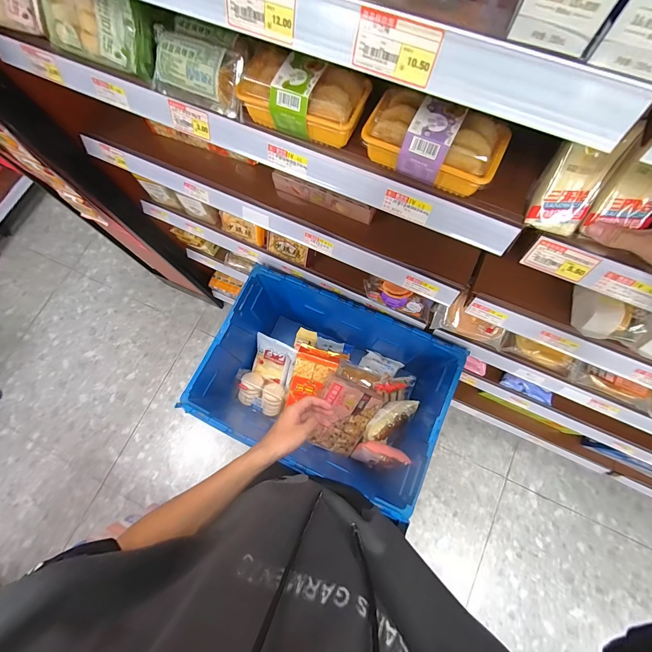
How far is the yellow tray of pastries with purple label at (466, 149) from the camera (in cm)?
37.0
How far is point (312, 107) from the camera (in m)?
0.371
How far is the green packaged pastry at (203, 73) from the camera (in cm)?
43.3
